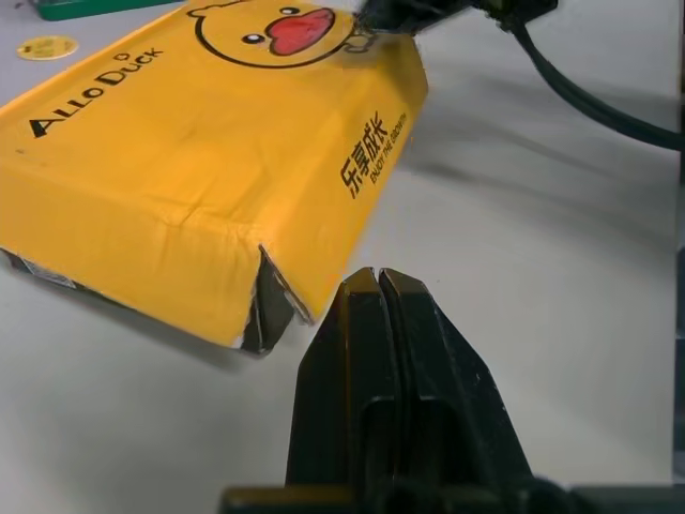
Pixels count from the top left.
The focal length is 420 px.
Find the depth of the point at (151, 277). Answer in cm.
13.8

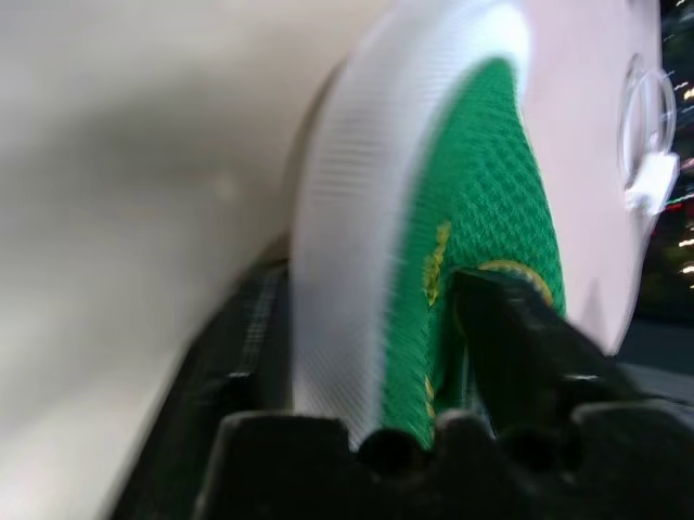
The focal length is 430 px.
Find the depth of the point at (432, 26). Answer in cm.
9.5

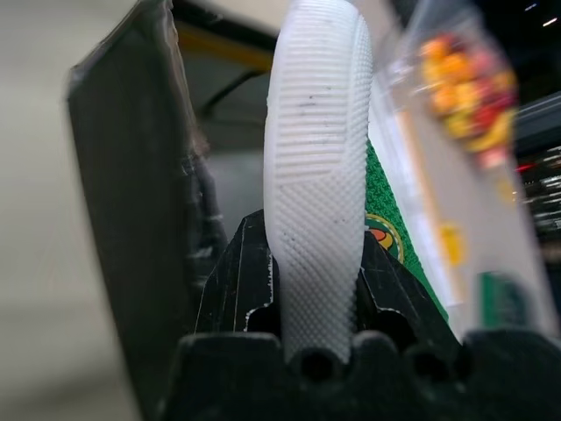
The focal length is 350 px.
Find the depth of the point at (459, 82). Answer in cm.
44.5

